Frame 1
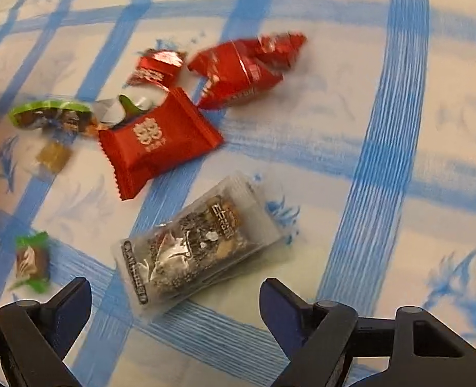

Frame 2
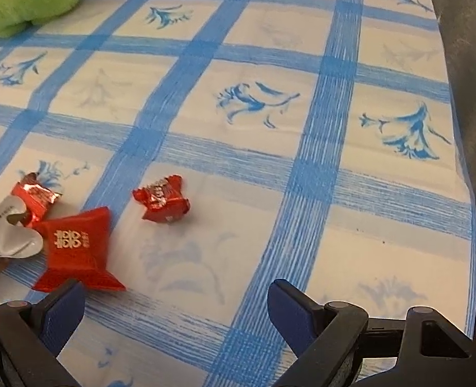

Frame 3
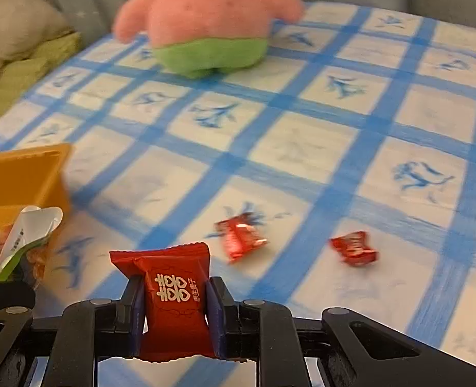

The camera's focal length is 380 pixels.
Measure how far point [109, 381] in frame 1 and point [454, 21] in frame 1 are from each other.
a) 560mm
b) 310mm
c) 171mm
b) 310mm

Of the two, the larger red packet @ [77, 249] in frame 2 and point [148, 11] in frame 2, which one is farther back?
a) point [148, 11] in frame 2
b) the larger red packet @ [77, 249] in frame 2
a) point [148, 11] in frame 2

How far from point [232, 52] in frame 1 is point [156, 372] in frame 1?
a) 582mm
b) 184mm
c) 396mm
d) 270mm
b) 184mm

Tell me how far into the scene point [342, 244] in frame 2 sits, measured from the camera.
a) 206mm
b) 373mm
a) 206mm

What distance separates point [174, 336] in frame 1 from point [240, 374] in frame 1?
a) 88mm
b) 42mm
b) 42mm

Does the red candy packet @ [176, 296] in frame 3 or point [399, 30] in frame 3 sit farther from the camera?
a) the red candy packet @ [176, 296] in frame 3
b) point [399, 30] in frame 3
b) point [399, 30] in frame 3

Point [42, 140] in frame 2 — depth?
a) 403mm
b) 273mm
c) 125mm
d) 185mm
b) 273mm

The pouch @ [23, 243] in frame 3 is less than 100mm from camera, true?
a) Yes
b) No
b) No

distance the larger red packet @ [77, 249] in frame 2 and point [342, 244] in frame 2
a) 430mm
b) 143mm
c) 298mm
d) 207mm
b) 143mm

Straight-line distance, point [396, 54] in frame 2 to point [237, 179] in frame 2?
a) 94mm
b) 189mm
b) 189mm

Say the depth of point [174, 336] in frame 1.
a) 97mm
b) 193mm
b) 193mm

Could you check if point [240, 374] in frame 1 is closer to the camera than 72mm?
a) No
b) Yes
a) No

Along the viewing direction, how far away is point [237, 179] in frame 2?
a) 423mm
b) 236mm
b) 236mm

